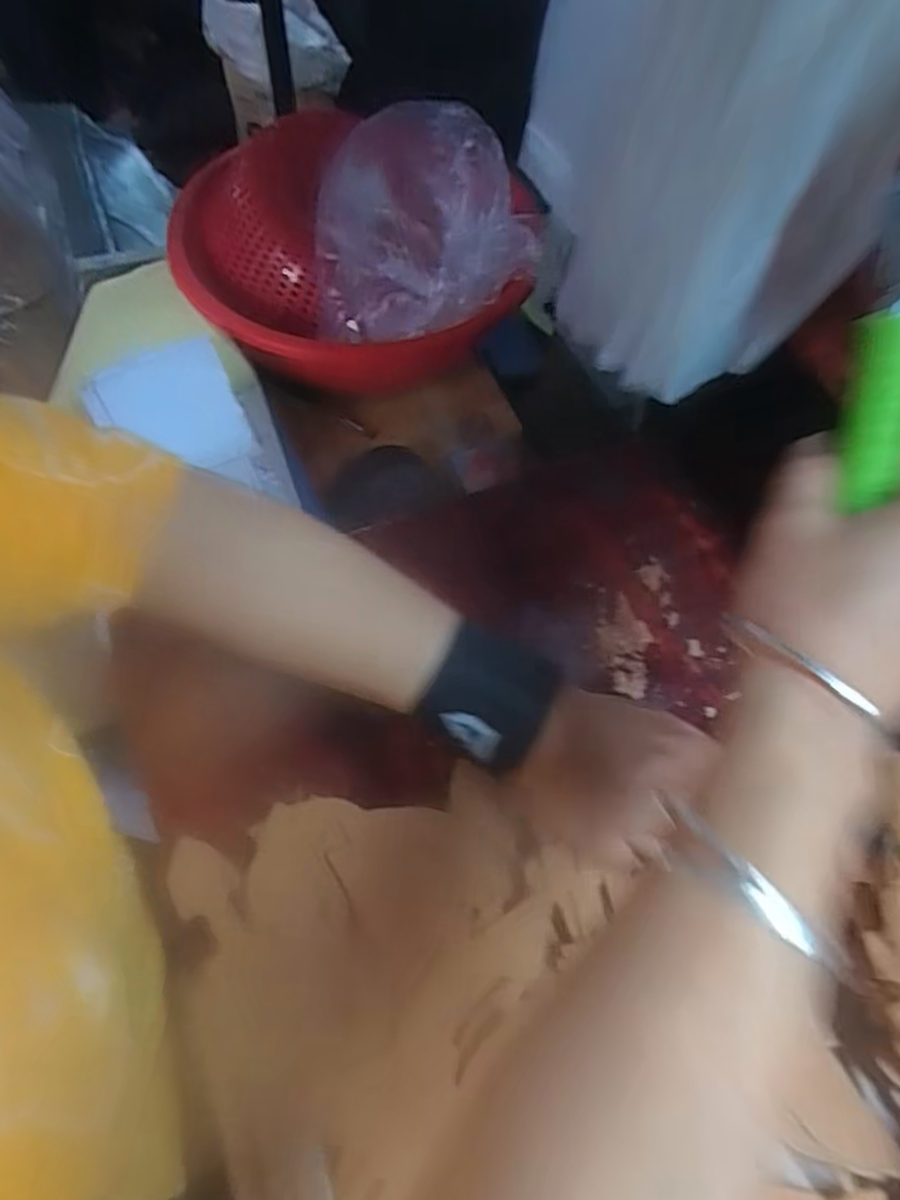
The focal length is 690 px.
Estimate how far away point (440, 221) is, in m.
0.608
